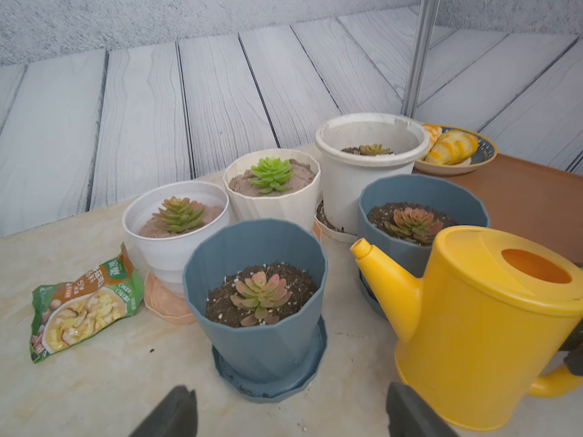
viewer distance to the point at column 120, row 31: 49.7 centimeters
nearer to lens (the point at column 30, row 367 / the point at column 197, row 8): The point at column 30, row 367
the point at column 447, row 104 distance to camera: 81.4 centimeters
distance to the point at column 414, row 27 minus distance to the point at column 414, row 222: 46.9 centimeters
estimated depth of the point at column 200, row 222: 34.7 centimeters
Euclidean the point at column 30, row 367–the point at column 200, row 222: 25.4 centimeters
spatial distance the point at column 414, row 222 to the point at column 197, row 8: 53.2 centimeters
